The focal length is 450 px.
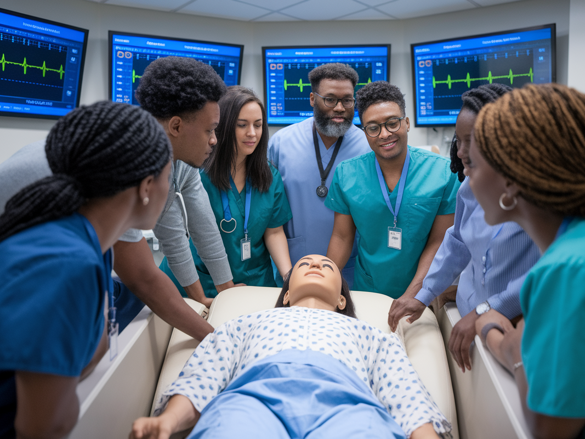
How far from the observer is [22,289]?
0.74m

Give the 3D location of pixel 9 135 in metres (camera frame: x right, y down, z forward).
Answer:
(-2.08, -0.61, 3.27)

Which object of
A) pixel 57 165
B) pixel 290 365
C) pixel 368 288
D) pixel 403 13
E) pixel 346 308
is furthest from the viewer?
pixel 403 13

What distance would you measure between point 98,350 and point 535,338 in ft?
3.40

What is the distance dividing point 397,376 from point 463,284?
0.44 metres

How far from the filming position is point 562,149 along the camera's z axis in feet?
2.52

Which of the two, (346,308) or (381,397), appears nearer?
(381,397)

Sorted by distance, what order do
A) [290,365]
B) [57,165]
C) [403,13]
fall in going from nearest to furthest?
[57,165], [290,365], [403,13]

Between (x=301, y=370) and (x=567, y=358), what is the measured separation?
2.25 feet

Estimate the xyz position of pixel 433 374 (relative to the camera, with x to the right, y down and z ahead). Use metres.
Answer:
(0.49, 0.53, 1.54)

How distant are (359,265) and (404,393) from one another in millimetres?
995

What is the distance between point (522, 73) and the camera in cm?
347

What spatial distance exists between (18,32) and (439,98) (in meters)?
3.28

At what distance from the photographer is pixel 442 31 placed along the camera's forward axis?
12.7 feet

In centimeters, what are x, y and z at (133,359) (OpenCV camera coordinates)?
(-48, 42, 134)

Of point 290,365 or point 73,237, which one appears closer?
point 73,237

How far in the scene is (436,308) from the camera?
196 cm

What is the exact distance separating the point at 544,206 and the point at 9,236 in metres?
0.97

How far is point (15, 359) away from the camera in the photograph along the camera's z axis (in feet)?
2.37

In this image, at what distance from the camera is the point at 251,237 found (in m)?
2.32

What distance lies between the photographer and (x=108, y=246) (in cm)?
95

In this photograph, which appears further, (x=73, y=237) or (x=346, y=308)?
(x=346, y=308)

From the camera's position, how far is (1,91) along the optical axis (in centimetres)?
311
